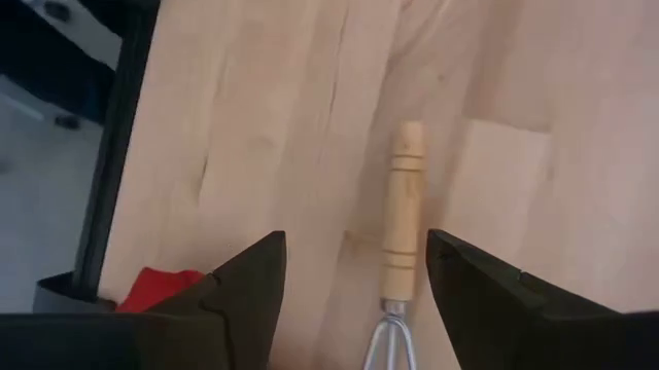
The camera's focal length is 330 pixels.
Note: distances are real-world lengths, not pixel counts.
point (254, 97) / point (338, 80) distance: 0.05 meters
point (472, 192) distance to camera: 0.18 meters
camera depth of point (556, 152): 0.17 meters
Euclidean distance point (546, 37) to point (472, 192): 0.09 meters
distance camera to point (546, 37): 0.17 meters
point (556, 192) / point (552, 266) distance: 0.04 meters
